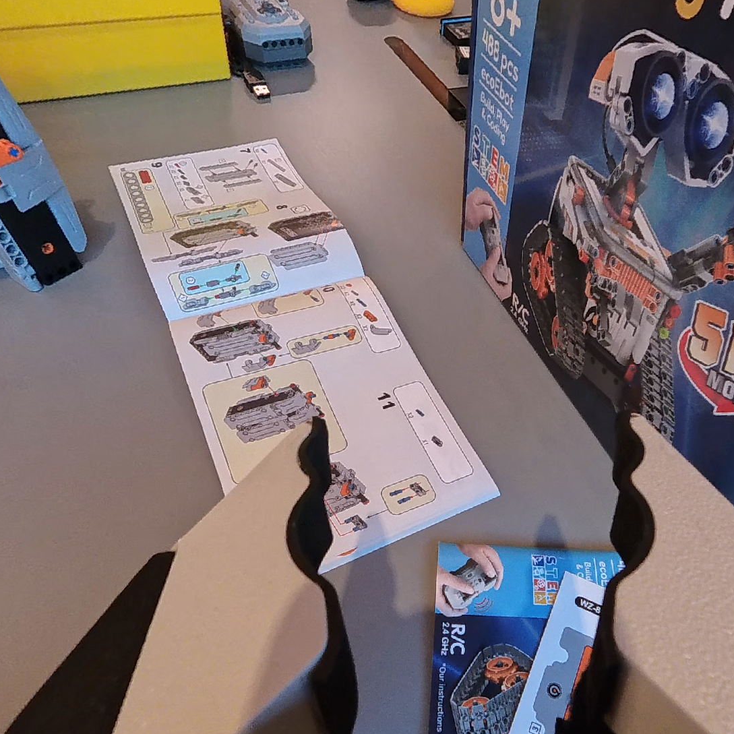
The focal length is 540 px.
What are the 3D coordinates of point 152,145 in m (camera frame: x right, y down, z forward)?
(-0.154, -0.162, 0.503)

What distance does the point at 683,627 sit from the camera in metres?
0.062

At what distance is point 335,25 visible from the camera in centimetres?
66.7

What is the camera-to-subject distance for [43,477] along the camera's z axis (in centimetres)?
29.7

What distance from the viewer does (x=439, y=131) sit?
523 mm

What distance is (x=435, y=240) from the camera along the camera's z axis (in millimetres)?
417

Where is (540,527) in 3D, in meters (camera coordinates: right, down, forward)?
(0.090, 0.083, 0.256)

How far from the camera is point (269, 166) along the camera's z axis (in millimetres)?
481

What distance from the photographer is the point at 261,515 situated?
9.9 cm

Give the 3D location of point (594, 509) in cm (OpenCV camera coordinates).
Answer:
(12.1, 7.6, 26.0)

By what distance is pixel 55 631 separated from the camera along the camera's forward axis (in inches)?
9.59

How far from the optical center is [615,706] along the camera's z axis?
60 millimetres
